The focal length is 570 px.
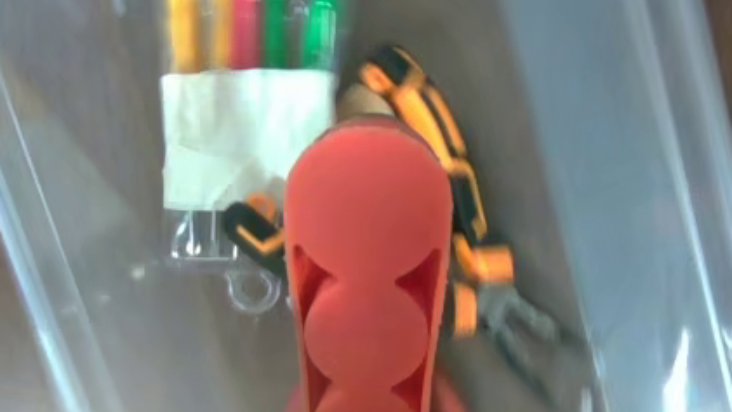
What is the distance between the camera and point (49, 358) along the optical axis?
9.49 inches

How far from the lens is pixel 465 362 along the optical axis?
0.822 ft

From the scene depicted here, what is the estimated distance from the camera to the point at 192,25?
0.714 ft

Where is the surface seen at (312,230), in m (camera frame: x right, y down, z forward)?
(-0.006, 0.003, 0.066)

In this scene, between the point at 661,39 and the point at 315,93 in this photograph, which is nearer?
the point at 315,93

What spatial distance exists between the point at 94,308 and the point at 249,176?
99 mm

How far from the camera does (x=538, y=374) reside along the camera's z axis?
9.93 inches

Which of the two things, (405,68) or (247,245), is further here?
(405,68)

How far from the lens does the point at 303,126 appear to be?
20.8 centimetres

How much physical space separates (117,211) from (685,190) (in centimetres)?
25.3

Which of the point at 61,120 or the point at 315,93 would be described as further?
the point at 61,120

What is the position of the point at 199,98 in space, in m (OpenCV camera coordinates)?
(-0.062, -0.040, 0.212)

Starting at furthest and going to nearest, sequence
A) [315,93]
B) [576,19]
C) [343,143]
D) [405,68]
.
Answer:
[576,19]
[405,68]
[315,93]
[343,143]

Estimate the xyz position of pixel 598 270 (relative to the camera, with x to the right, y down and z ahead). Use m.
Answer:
(0.105, 0.029, 0.254)

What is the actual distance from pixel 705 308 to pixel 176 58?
0.832ft

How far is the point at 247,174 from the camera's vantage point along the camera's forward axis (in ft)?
0.690

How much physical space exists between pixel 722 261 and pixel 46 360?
30.7 cm

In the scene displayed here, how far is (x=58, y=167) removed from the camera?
242 mm

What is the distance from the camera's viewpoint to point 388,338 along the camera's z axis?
70mm

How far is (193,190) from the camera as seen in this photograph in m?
0.213

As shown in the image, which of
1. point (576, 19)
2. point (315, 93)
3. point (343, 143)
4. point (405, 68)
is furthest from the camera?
point (576, 19)

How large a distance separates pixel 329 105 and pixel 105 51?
0.351ft

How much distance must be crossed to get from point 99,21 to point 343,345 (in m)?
0.226
